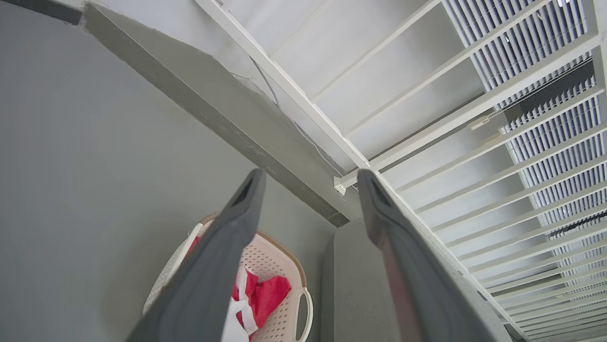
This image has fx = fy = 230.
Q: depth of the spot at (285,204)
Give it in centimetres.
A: 84.0 cm.
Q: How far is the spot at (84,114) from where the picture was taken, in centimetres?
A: 48.5 cm.
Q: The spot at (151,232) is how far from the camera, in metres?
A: 0.474 m.
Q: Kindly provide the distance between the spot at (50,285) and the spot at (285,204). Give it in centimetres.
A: 60.9 cm.
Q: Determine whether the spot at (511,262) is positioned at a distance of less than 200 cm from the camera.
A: Yep.
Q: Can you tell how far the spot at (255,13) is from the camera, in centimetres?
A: 76.9 cm.
